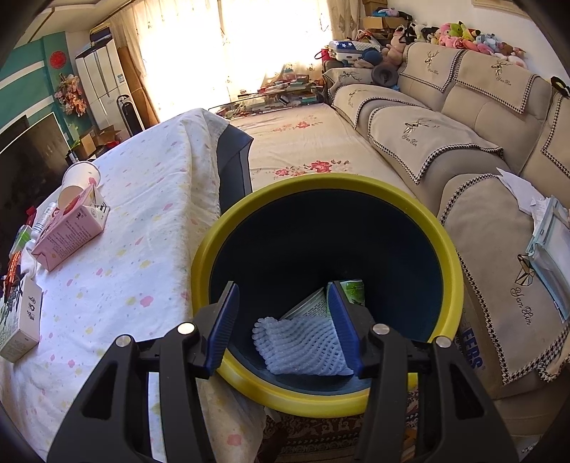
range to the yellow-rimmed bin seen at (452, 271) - 5.4 inches
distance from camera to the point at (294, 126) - 64.7 inches
